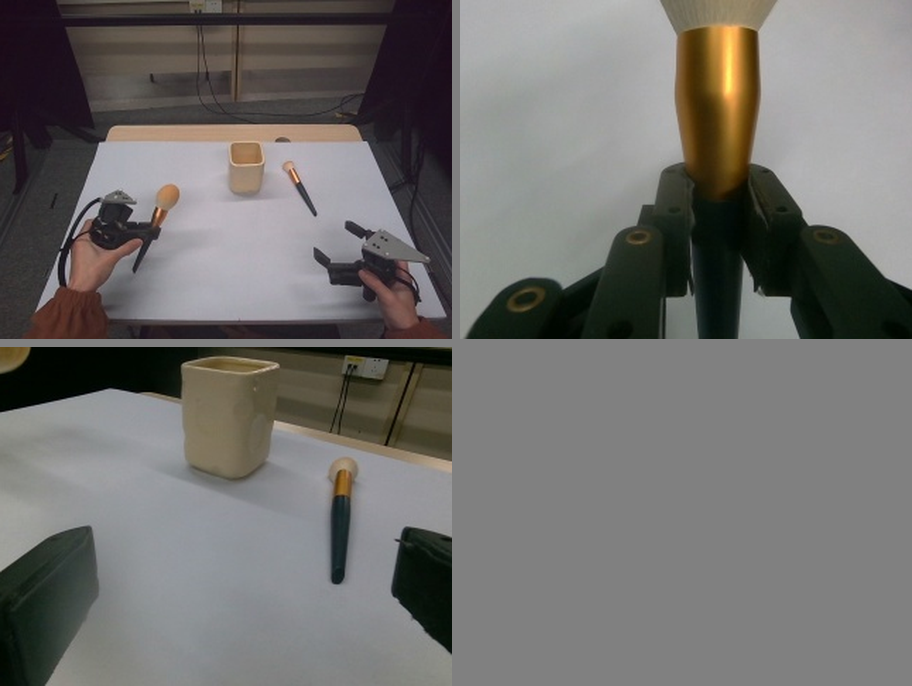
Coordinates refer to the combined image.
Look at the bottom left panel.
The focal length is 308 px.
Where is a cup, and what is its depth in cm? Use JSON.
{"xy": [229, 414], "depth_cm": 28.5}
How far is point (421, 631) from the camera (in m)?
0.182
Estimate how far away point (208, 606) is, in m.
0.195
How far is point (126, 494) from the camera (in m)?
0.304
